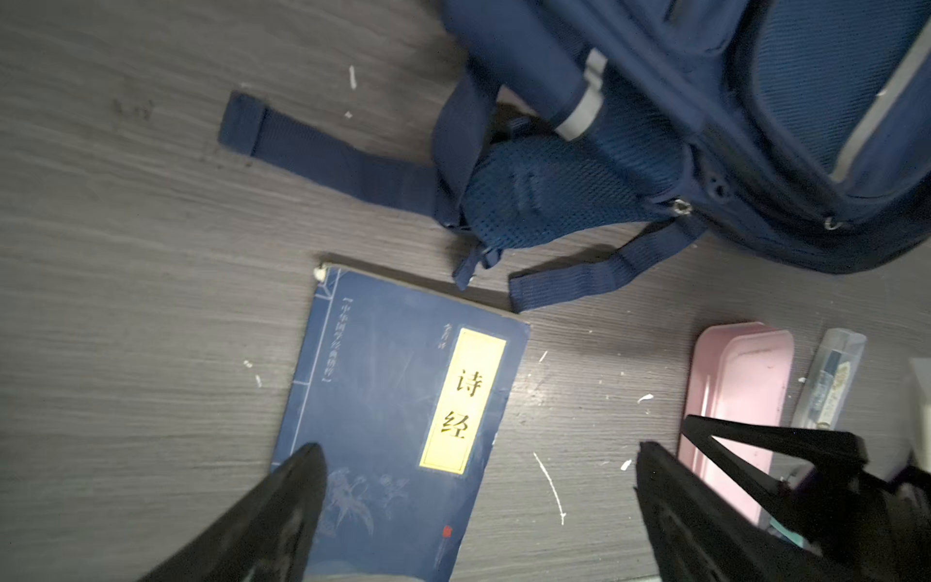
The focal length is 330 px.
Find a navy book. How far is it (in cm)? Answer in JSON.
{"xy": [397, 428], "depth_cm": 19.6}
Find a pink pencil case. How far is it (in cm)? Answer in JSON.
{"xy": [735, 392], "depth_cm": 26.4}
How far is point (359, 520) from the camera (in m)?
0.199
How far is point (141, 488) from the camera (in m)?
0.173
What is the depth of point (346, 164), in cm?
17.6
